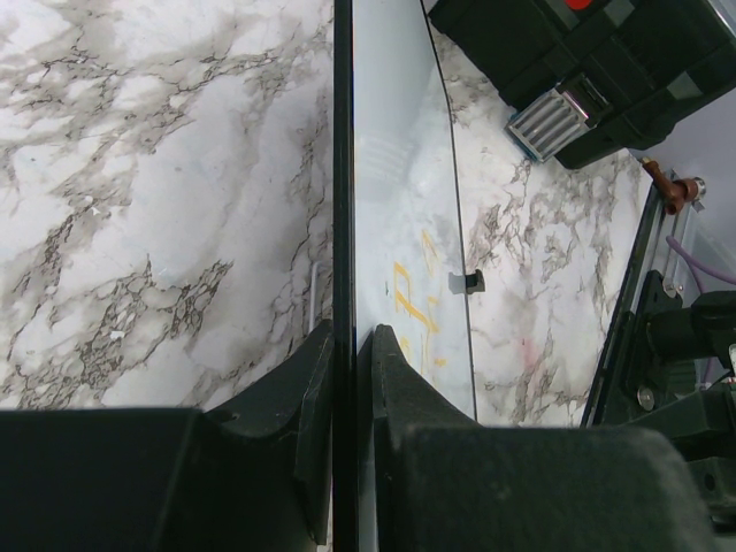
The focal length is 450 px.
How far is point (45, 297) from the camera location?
27.5 cm

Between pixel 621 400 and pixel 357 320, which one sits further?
pixel 621 400

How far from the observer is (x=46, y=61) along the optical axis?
31.0cm

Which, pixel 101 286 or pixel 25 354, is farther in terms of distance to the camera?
pixel 101 286

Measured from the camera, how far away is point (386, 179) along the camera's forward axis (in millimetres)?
181

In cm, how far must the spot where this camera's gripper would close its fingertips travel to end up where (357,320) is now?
2.1

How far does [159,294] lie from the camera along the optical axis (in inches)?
12.08

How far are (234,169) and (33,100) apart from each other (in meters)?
0.135

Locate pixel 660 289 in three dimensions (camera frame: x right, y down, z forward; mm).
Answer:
(396, 11, 610)

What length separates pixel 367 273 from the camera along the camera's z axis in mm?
146

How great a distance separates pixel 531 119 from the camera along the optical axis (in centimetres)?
52.2

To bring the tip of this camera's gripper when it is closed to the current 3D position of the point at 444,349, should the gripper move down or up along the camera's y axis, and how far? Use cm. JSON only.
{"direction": "down", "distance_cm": 2.3}

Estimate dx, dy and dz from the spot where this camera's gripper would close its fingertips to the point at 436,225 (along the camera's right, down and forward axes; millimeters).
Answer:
(49, -55, 146)

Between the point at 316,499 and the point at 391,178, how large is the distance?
131 millimetres

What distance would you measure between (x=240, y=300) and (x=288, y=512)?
28.0 cm

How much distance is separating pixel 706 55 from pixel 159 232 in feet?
1.684

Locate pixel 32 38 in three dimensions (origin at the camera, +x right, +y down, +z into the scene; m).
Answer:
(-0.234, -0.168, 0.309)

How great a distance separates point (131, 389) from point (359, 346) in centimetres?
22.1

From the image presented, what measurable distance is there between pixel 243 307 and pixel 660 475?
12.68 inches

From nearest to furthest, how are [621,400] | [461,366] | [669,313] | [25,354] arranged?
[25,354]
[461,366]
[621,400]
[669,313]

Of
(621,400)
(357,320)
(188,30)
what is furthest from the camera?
(621,400)

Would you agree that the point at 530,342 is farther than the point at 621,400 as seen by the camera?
No

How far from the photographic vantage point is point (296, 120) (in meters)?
0.398

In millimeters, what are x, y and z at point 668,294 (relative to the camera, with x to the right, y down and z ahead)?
(409, 19, 613)

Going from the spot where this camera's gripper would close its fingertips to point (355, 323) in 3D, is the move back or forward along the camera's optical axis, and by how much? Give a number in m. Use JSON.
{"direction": "back", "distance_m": 0.020}

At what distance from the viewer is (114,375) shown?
0.282 meters

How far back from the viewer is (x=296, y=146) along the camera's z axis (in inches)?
15.40
